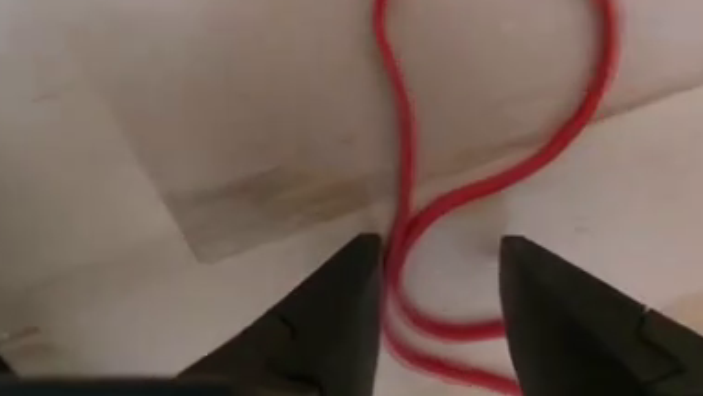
<question>Along the viewing direction, how far away is pixel column 35, row 213 in cm? A rough figure will do.</question>
<answer>10cm.</answer>
<question>Along the viewing direction, how far away is pixel column 272, row 329 in cm? A rough figure will do.</question>
<answer>7cm.</answer>
<question>Along the viewing direction, how far away is pixel column 465, row 270 in cm? A rough figure will do.</question>
<answer>11cm.</answer>
<question>Along the viewing direction, how far away is pixel column 479, row 253 in cm? A rough figure will do.</question>
<answer>11cm.</answer>
